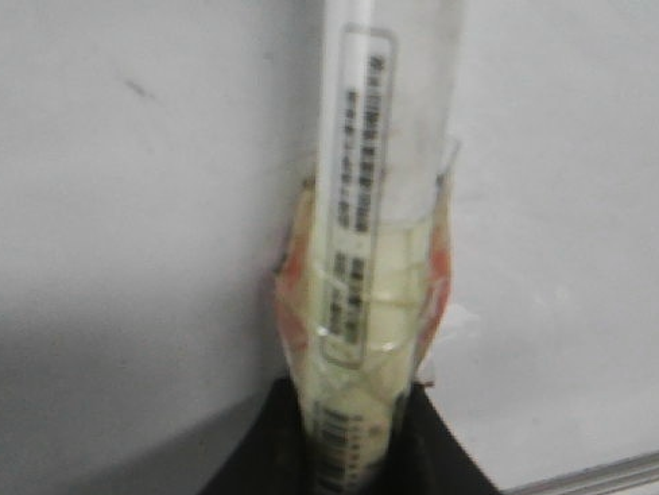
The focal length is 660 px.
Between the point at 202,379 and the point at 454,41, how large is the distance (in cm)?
7.4

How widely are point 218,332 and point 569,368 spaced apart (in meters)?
0.07

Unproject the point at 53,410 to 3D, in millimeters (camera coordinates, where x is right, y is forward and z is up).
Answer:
(-46, 114, -27)

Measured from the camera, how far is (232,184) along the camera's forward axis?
9.9cm

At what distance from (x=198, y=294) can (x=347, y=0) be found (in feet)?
0.19

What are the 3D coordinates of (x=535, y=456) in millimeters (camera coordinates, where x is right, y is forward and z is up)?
(46, 148, -47)

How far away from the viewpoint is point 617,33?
0.334 ft

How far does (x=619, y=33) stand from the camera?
0.10 metres

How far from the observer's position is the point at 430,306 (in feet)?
0.30

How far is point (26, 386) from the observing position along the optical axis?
4.35 inches

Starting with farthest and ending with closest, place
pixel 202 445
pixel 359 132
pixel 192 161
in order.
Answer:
pixel 202 445 → pixel 192 161 → pixel 359 132

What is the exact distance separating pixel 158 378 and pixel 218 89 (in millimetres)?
52

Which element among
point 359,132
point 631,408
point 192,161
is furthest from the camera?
point 631,408

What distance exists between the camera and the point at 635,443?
0.503ft

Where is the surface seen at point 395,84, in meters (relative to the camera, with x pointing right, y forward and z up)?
(0.007, 0.068, 0.017)

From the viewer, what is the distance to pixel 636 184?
116 millimetres

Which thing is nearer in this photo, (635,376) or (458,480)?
(458,480)

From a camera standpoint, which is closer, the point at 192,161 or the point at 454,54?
the point at 454,54

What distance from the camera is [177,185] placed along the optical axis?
0.323 feet

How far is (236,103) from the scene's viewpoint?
0.09m

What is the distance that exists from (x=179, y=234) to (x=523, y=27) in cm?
6.0

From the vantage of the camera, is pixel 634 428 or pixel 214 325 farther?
pixel 634 428

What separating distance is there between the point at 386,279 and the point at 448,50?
27 millimetres
